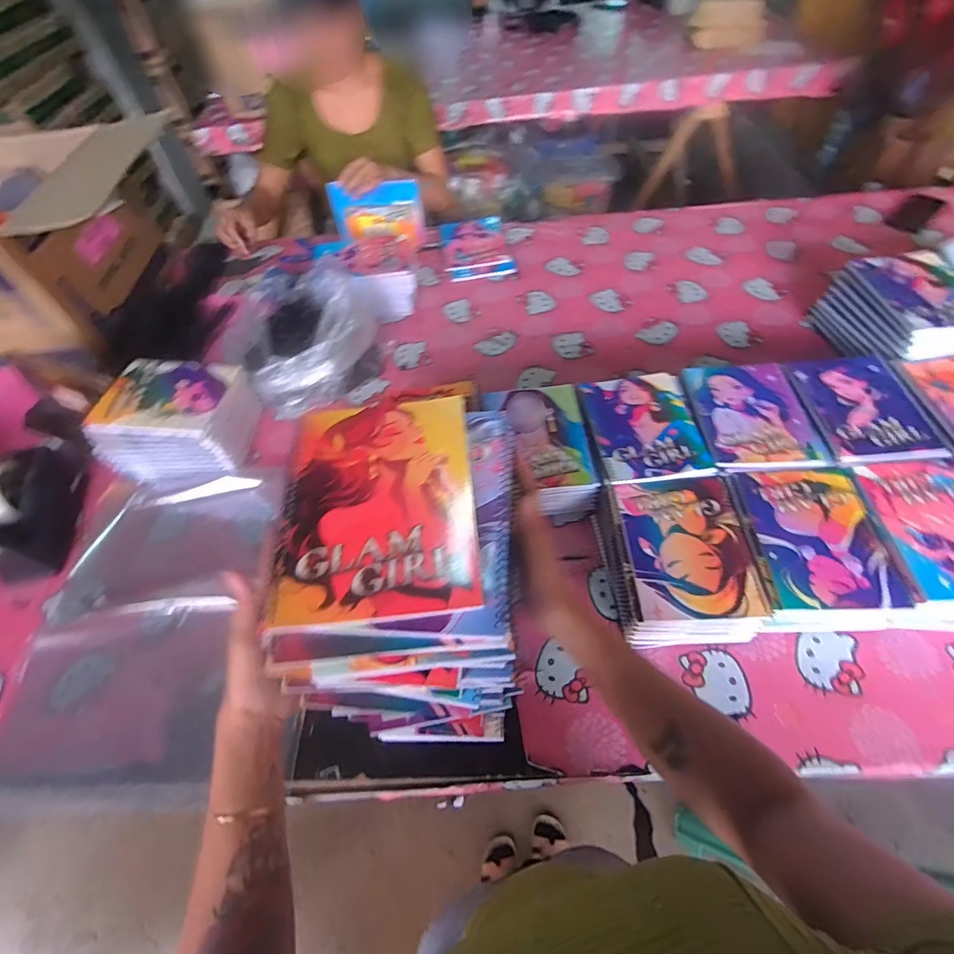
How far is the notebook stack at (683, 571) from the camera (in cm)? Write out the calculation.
Edges: (606, 568), (760, 568)
Physical size: about 20.1 cm
Size in pixels = 760 - 606 = 154 px
Focal length: about 480 px
Distance = focal length * physical size / size in pixels = 480 * 20.1 / 154 = 62.6 cm
